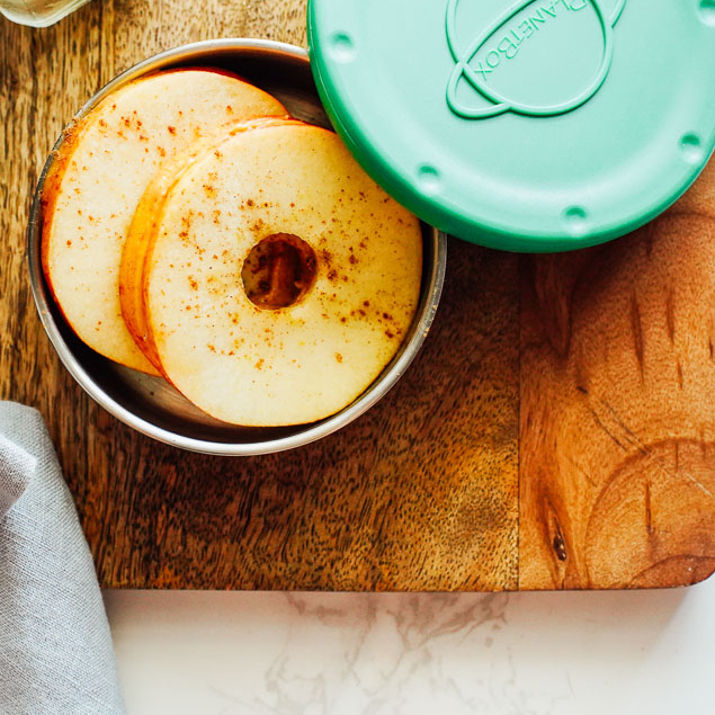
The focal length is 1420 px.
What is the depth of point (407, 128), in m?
0.299
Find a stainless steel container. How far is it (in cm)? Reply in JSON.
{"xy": [158, 392], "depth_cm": 33.3}
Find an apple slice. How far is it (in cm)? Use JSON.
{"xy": [121, 184], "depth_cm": 30.9}
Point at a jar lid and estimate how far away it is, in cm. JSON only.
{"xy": [519, 43], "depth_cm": 30.4}
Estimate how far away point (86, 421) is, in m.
0.334
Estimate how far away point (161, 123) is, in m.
0.310
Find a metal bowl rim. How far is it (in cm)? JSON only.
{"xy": [133, 416], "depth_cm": 31.3}
